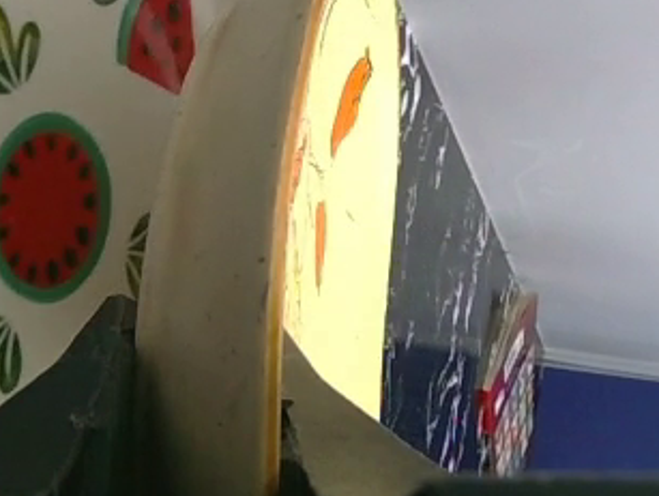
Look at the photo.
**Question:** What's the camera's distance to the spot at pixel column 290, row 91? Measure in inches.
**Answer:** approx. 3.7 inches

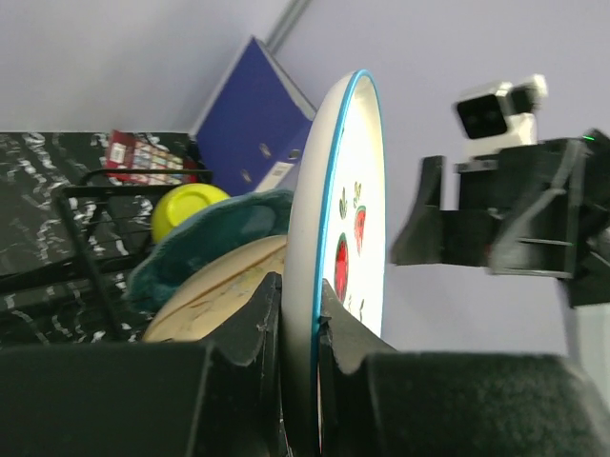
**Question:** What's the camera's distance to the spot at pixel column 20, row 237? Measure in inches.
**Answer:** approx. 21.9 inches

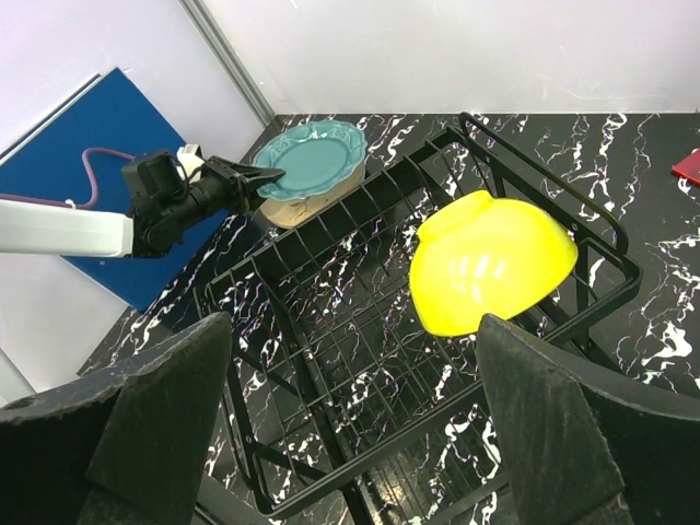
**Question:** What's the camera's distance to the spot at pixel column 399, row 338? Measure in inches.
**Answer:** approx. 22.0 inches

